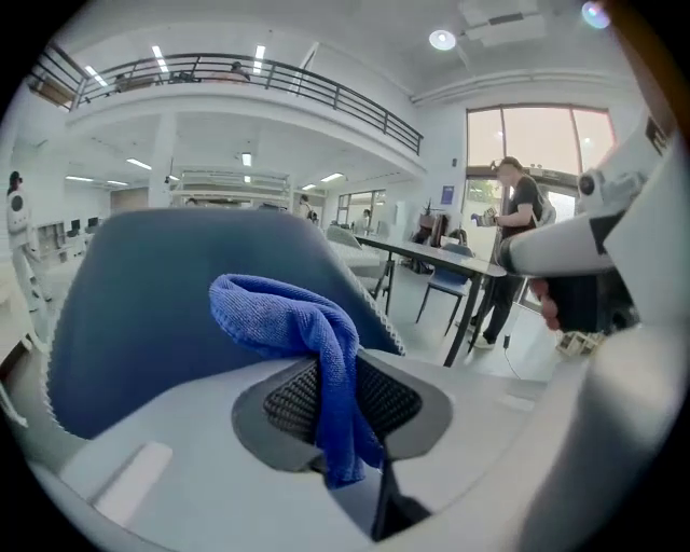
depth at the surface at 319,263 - 7.4 inches
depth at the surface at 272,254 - 6.3 inches
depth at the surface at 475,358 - 42.1 inches
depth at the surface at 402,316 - 65.9 inches
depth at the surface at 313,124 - 82.1 inches
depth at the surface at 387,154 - 117.5 inches
